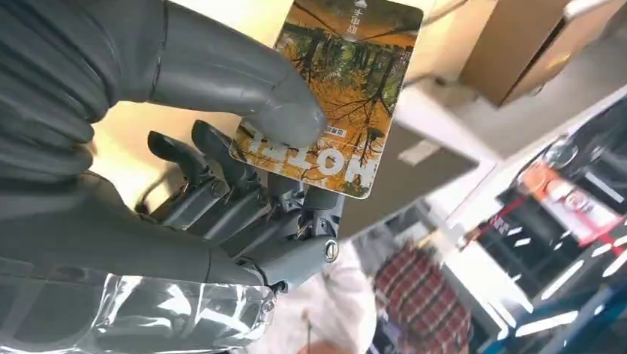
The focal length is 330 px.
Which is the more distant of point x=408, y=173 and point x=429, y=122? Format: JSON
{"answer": "point x=429, y=122"}
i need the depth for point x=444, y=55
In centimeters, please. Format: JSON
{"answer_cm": 64.5}
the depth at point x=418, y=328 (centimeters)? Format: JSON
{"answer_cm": 205.4}
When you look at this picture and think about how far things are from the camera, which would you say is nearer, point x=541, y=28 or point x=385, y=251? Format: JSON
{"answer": "point x=541, y=28"}
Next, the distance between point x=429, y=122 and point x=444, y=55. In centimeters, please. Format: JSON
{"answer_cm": 14.6}
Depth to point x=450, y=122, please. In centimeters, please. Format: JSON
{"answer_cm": 58.6}
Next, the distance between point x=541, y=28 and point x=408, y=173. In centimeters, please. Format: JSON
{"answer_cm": 40.4}
